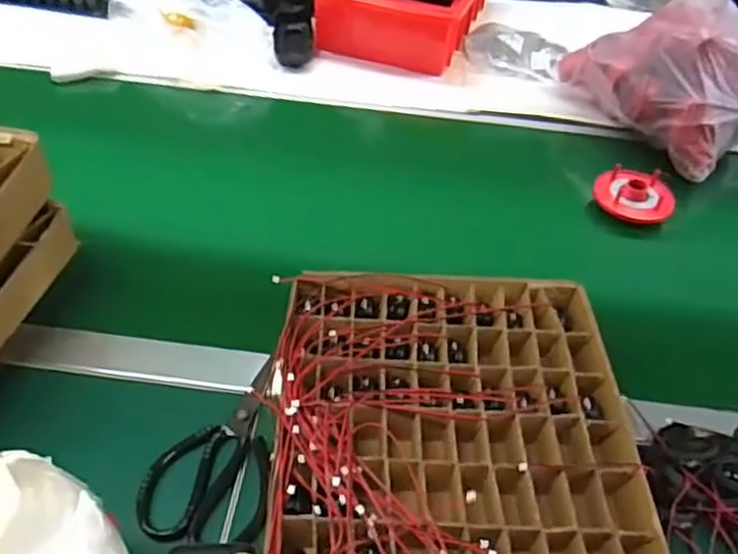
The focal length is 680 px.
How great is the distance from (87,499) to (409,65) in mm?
721

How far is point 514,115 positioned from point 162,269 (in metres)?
0.541

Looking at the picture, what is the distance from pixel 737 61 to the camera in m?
0.750

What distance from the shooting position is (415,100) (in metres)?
0.871

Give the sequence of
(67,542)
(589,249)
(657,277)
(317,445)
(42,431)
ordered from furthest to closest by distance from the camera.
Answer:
(589,249)
(657,277)
(42,431)
(317,445)
(67,542)

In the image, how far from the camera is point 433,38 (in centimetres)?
89.2

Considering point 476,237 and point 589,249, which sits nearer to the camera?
point 589,249

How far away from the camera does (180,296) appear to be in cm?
101.5

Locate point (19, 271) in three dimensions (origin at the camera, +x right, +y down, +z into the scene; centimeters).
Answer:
(-25.4, -0.3, 49.3)

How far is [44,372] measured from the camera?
561mm

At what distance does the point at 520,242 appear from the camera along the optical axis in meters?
0.997

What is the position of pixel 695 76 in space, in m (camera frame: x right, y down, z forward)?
(0.352, -0.214, 0.741)

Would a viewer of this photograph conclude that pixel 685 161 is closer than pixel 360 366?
No

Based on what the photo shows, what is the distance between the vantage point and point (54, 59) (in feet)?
2.820

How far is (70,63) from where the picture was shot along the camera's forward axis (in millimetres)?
855

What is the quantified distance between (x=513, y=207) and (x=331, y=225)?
0.278 meters

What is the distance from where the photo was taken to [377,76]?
2.980 feet

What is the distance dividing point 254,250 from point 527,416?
633 millimetres

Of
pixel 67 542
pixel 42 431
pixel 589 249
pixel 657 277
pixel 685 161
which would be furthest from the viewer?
pixel 589 249

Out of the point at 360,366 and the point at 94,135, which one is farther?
the point at 94,135

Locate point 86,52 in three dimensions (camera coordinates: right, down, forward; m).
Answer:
(-0.359, -0.283, 0.875)

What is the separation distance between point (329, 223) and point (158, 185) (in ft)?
0.843

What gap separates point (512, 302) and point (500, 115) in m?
0.364
